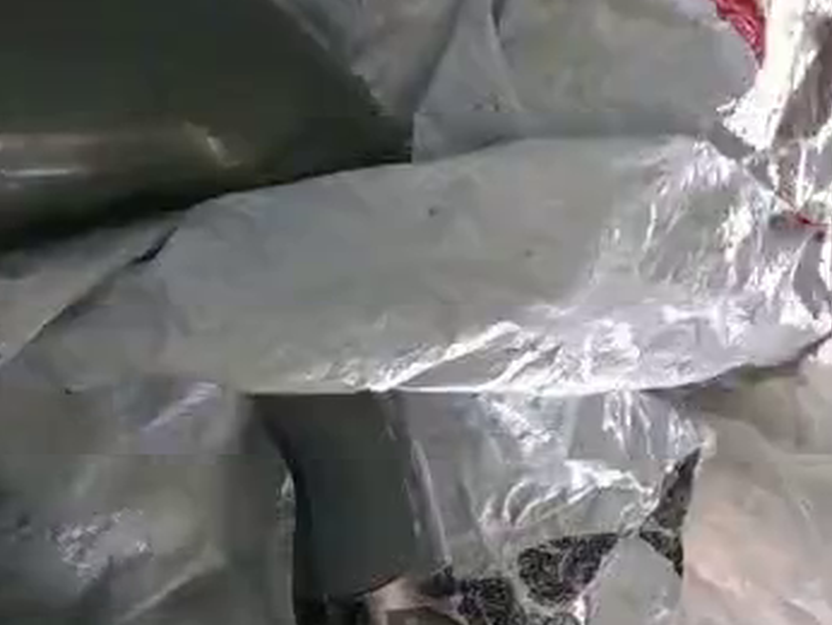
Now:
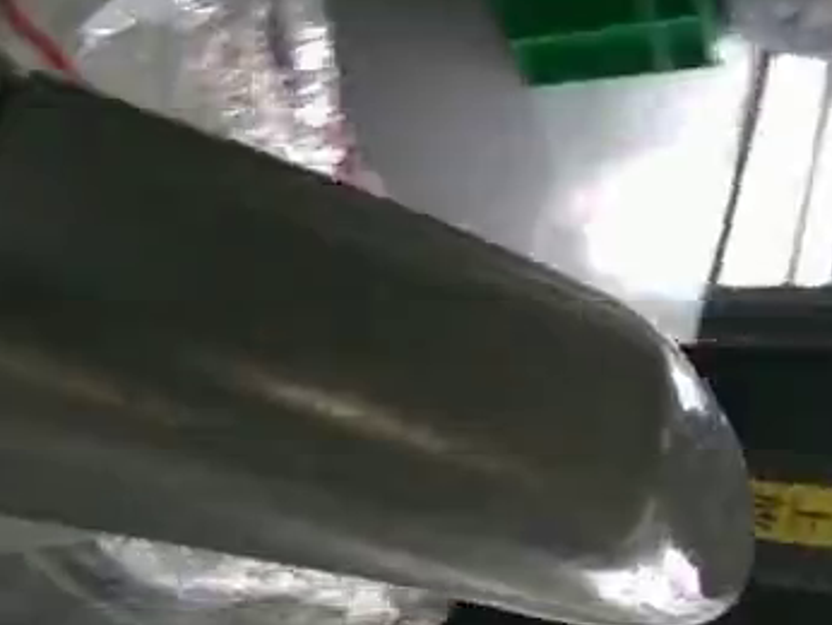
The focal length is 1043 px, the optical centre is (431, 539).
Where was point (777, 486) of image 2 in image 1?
out of view
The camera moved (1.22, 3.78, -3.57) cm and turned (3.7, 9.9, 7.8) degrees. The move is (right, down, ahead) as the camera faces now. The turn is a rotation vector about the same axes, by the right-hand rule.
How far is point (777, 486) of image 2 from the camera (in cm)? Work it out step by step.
In image 1: out of view, so can't triangulate
Depth: about 34.3 cm
